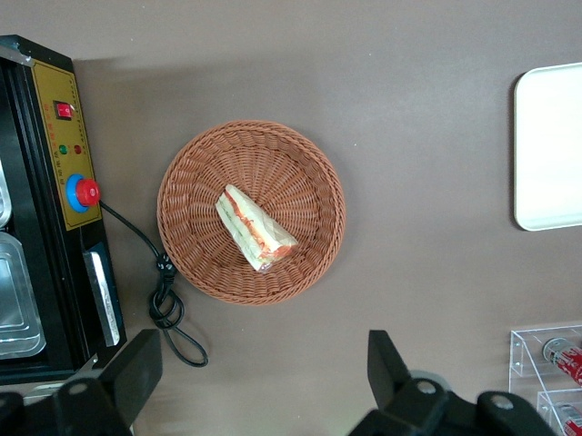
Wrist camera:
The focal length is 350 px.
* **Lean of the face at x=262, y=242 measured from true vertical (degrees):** 48°
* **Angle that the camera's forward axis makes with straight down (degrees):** 11°
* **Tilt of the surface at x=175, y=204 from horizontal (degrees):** 59°
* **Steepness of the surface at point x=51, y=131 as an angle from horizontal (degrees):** 88°
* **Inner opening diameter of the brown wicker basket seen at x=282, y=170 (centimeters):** 27.3 cm
